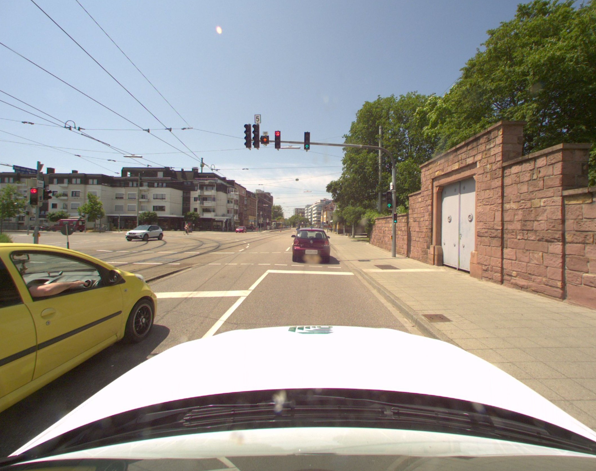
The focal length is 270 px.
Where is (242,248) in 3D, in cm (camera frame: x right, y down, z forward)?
(-382, 86, 1922)

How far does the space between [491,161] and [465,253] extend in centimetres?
302

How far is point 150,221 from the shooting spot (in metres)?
60.2

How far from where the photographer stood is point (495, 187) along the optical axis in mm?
6509

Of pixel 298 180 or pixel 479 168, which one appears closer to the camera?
pixel 479 168

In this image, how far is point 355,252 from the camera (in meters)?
16.0

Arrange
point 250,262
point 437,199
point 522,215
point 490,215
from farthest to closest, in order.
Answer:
point 250,262
point 437,199
point 490,215
point 522,215

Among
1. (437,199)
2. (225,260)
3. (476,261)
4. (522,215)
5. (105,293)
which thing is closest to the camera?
(105,293)

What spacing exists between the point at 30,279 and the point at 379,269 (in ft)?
27.3

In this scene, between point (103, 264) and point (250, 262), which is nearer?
point (103, 264)

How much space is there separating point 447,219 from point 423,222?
59.0 inches

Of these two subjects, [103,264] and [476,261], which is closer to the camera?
[103,264]

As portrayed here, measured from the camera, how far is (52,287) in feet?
8.30

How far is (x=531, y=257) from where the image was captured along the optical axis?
5.50 m

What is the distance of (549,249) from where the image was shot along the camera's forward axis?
5.06 metres

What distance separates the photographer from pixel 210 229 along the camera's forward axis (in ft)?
232

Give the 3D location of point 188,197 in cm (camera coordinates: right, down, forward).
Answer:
(-2799, -978, 7062)

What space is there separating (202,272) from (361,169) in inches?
689

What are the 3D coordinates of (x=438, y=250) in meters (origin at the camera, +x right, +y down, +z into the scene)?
(5.16, 0.54, 9.83)

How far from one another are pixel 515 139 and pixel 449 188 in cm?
316

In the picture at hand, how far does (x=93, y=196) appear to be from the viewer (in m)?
53.8

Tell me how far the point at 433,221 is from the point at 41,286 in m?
10.7

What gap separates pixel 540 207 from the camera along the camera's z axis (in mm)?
5226
